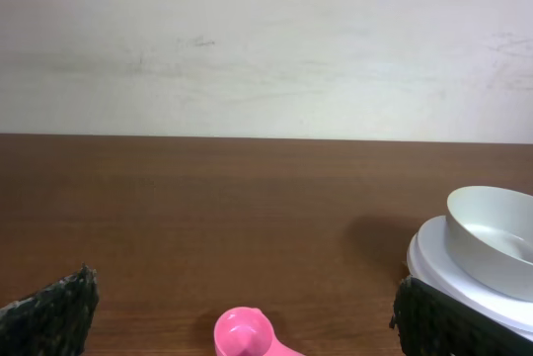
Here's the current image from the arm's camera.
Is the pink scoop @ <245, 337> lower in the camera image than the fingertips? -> yes
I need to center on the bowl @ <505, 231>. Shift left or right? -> right
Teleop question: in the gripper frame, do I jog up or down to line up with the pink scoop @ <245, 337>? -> down
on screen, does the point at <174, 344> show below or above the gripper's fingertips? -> below
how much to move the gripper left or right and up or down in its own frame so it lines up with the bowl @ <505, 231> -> right 27 centimetres, down 12 centimetres
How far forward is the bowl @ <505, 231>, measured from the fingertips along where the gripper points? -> 20 centimetres
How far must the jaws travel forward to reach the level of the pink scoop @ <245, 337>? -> 11 centimetres
